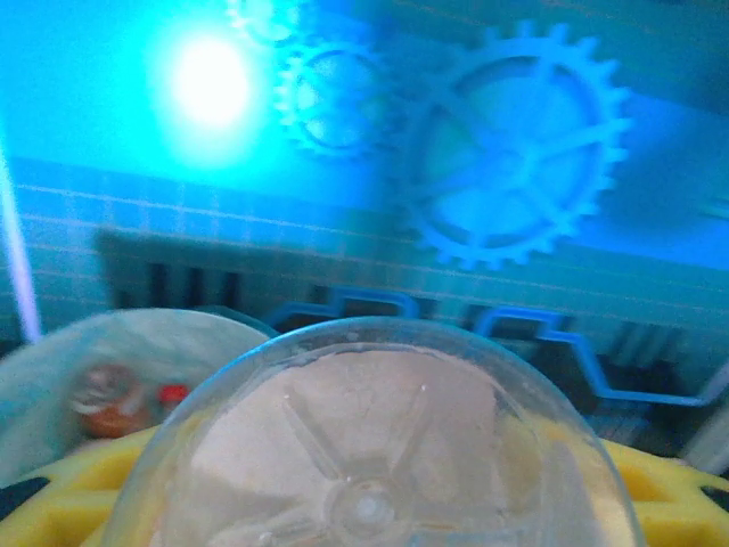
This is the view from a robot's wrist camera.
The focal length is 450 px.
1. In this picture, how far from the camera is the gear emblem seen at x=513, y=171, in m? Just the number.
0.516
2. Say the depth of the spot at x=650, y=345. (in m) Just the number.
0.694
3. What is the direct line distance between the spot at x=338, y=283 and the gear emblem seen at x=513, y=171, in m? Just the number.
0.250
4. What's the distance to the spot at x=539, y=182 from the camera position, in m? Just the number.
0.527
